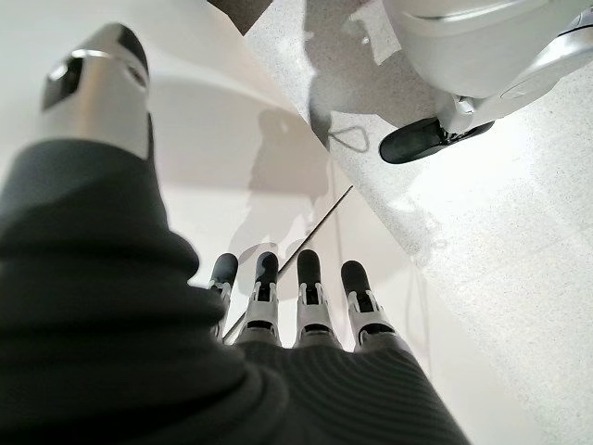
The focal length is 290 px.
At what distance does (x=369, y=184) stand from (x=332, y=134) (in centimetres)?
12.5

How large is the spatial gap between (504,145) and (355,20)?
0.336 m

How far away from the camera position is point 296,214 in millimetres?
267

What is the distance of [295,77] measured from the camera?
582 mm

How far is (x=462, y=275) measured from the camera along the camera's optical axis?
1.876 ft

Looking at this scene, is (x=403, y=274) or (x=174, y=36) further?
(x=403, y=274)

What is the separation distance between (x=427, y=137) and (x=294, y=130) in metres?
0.243

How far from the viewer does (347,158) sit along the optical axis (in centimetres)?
58.1

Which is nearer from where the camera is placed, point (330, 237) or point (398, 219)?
point (330, 237)

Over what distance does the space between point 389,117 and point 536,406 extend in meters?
0.616

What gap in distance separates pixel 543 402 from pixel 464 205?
405mm

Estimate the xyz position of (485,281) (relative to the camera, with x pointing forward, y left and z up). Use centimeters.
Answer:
(56.3, -39.3, -14.2)

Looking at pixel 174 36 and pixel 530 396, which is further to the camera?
pixel 530 396

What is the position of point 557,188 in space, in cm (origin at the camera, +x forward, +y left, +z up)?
(49.0, -46.0, 2.9)

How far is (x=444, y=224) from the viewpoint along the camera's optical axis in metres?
0.559

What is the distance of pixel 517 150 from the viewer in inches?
19.53

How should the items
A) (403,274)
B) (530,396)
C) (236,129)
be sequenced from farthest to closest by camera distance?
(530,396)
(403,274)
(236,129)

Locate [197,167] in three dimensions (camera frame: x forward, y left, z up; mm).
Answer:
(189, 52, 26)

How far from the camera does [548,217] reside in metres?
0.504

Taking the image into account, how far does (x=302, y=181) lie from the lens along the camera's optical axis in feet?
1.096

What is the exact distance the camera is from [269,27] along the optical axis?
58.2cm

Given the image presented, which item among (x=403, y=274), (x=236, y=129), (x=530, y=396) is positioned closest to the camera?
(x=236, y=129)

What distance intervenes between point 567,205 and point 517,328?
9.67 inches
